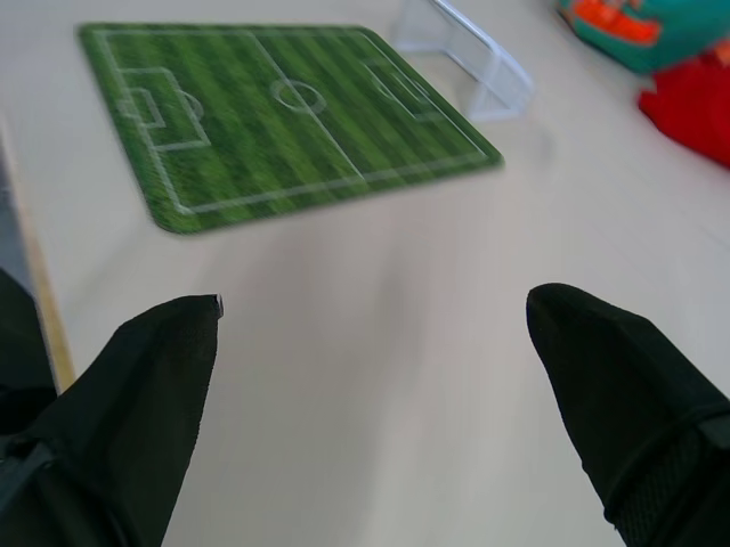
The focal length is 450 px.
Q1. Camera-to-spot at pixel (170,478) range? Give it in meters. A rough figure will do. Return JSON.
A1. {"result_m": 0.07}

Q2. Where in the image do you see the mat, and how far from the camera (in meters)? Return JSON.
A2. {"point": [274, 107], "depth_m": 0.29}

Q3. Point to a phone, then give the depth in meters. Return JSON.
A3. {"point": null, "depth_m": null}

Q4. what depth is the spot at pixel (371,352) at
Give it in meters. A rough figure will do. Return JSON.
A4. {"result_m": 0.19}

